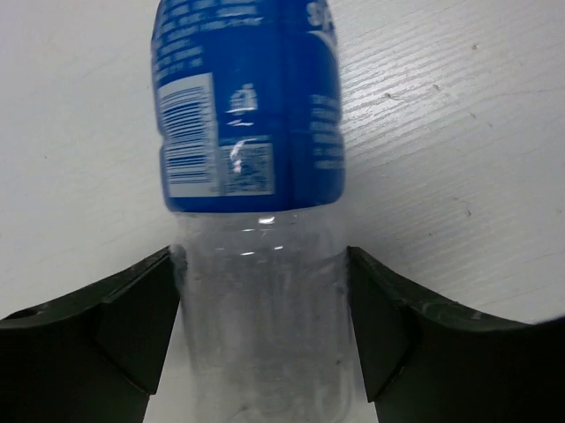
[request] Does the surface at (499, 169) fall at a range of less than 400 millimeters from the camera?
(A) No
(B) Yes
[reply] (B) Yes
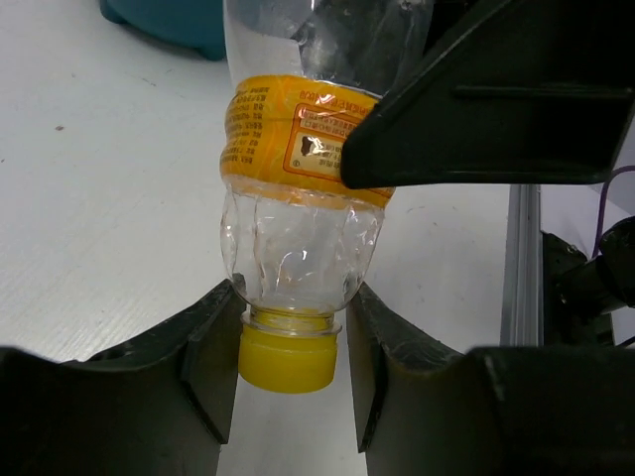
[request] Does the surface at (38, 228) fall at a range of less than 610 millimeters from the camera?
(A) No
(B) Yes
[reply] (B) Yes
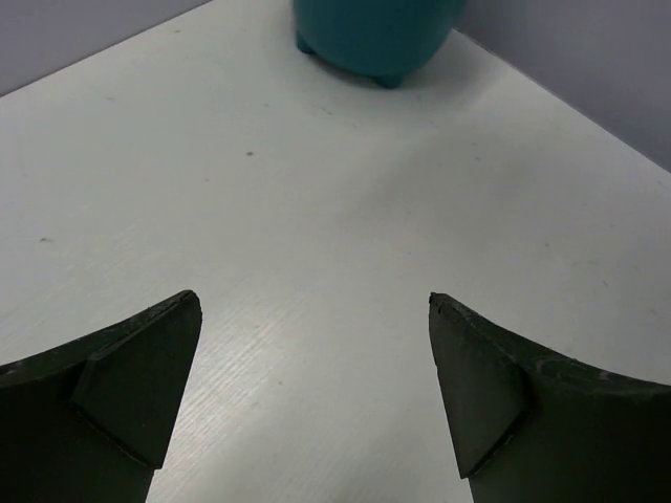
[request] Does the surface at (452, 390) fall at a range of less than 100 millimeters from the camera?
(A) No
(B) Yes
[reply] (A) No
